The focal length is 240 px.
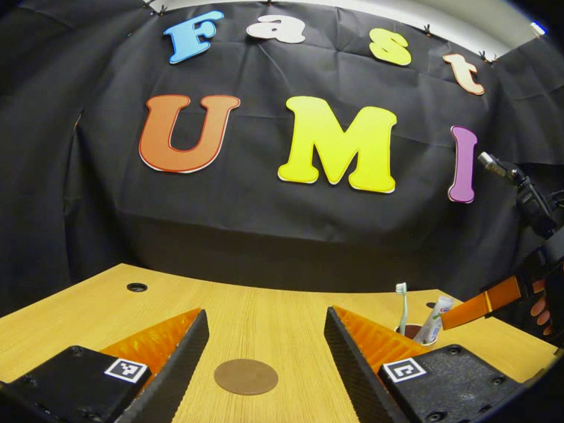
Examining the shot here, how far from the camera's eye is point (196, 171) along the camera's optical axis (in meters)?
0.604

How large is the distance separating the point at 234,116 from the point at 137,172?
12.99 inches

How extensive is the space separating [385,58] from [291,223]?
0.755 m

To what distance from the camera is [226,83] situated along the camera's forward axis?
61.8 centimetres

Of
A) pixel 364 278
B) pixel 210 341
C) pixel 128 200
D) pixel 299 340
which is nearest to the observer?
pixel 210 341

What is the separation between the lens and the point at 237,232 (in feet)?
2.006

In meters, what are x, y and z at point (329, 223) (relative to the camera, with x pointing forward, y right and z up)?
(0.632, 0.129, -0.037)

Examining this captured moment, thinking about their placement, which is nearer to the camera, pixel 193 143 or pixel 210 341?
pixel 210 341

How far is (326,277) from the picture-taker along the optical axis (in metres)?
0.656

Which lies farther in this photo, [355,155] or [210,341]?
[355,155]

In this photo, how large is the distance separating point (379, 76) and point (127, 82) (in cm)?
83.7

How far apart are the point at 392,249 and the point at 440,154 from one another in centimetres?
37.6

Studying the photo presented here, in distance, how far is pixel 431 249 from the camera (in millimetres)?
670

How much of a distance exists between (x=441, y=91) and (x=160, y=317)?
3.706 feet

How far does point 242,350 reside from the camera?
0.327 meters

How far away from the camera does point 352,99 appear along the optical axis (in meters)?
0.634

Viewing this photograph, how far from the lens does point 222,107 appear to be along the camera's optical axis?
61.7 cm

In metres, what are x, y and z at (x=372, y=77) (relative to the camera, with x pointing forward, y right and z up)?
(0.643, 0.308, 0.509)

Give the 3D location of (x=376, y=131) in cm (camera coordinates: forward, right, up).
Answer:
(63.1, 28.1, 26.5)

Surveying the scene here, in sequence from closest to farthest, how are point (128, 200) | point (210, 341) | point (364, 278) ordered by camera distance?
point (210, 341)
point (128, 200)
point (364, 278)

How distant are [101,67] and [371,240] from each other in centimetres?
110.2

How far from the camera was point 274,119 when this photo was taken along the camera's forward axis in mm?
630
